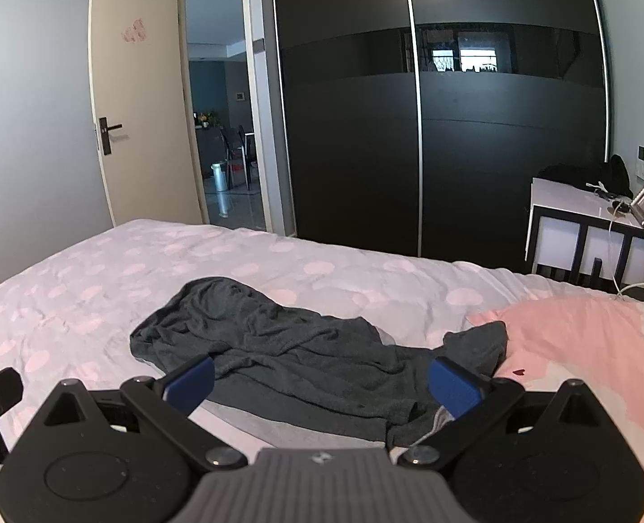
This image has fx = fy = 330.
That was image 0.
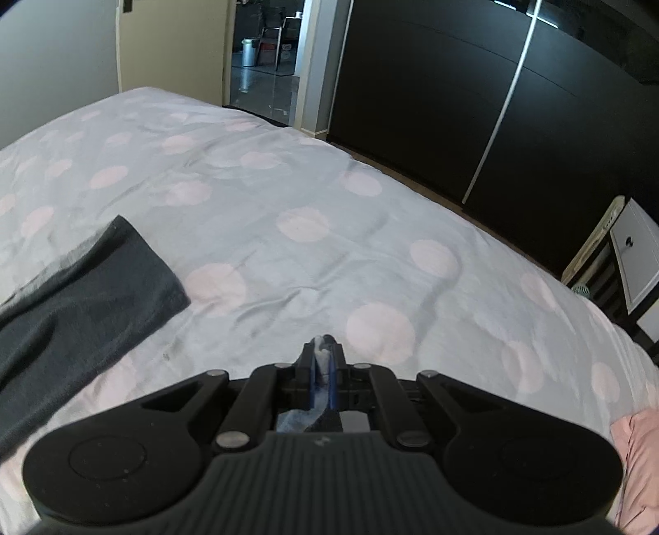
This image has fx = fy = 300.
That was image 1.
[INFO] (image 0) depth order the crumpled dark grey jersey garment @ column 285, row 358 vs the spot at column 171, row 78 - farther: the spot at column 171, row 78
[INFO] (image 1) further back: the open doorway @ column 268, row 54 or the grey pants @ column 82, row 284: the open doorway
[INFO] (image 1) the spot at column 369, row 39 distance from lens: 3.8 feet
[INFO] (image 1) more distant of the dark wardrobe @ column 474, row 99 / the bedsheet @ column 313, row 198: the dark wardrobe
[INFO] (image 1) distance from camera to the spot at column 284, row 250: 1.2 feet
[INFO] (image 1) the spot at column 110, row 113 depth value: 2.1 feet
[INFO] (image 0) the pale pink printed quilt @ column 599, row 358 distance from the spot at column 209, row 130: 15.0 feet
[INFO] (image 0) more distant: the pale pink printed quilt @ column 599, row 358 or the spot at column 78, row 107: the spot at column 78, row 107
